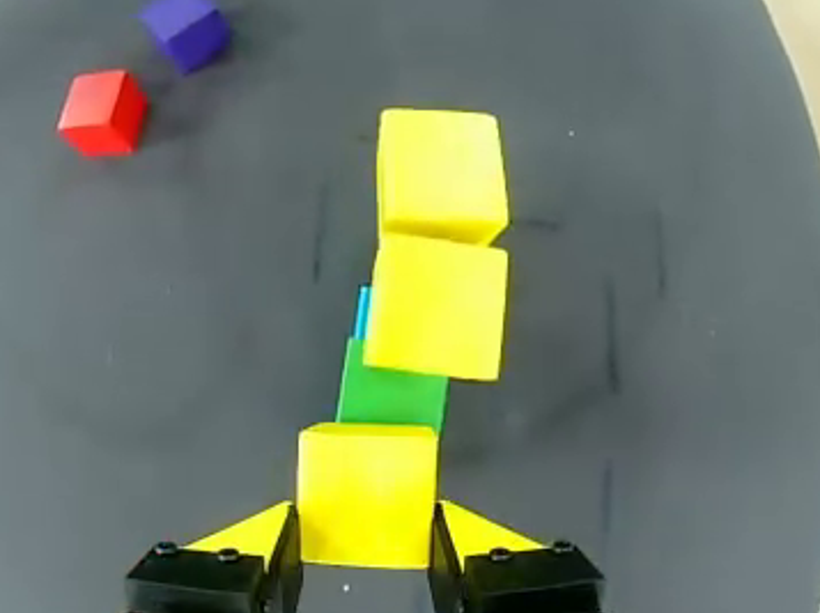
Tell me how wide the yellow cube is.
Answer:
28 mm.
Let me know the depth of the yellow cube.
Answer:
95 mm.
